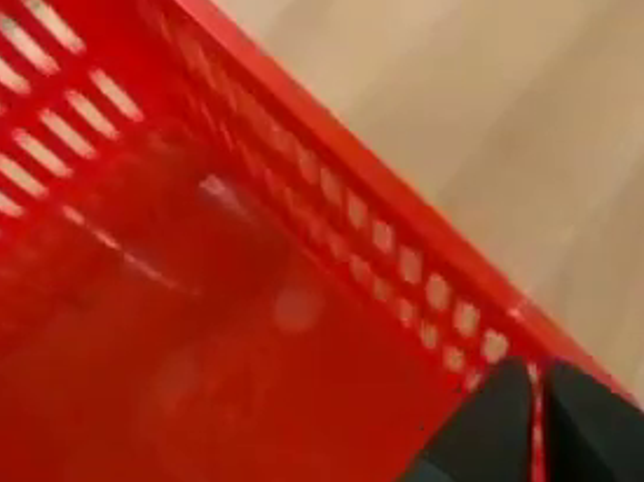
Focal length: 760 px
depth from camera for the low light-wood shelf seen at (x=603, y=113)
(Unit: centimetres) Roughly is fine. It's roughly 18 centimetres from the lens.
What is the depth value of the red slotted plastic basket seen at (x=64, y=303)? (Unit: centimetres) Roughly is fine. Roughly 20 centimetres.
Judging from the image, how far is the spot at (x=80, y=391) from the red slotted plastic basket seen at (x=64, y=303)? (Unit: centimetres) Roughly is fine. About 2 centimetres, straight-line.
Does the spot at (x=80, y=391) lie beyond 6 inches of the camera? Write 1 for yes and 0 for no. 1
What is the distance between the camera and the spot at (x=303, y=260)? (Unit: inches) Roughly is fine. I'd estimate 7 inches.
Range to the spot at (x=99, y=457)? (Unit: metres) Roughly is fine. It's roughly 0.18 metres from the lens.
